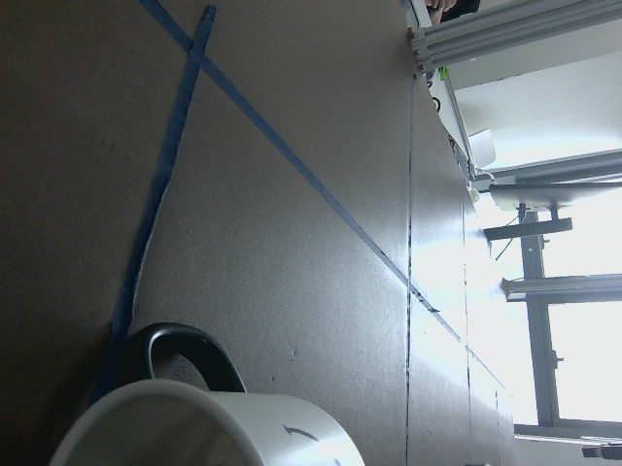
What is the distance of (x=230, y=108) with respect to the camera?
0.275m

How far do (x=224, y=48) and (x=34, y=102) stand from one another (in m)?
0.136

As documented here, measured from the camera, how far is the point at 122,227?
0.196 metres

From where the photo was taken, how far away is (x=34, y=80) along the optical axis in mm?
168

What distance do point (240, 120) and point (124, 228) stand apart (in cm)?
11.6

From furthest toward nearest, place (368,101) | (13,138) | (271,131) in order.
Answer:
(368,101), (271,131), (13,138)

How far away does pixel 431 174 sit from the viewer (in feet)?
2.393

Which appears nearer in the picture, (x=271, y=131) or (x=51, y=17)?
(x=51, y=17)

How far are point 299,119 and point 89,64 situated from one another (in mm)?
184

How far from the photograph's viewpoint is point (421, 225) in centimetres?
64.6

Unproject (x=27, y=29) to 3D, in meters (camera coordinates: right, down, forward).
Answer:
(-0.106, -0.077, 0.168)

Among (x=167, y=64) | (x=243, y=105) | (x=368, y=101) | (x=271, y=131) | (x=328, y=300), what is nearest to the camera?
(x=167, y=64)

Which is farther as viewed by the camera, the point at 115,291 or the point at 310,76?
the point at 310,76

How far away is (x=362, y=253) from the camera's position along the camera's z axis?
0.438 meters

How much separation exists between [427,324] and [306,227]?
13.43 inches

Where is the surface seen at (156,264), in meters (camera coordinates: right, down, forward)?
(-0.072, 0.014, 0.211)

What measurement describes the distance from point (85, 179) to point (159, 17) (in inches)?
4.00

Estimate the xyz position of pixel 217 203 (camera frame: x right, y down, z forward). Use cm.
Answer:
(-5.3, -1.8, 25.4)

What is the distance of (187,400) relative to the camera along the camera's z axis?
0.148m

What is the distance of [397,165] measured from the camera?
0.571m

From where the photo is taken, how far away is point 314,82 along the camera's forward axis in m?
0.385

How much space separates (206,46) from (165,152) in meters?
0.079

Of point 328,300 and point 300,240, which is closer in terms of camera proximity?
point 300,240
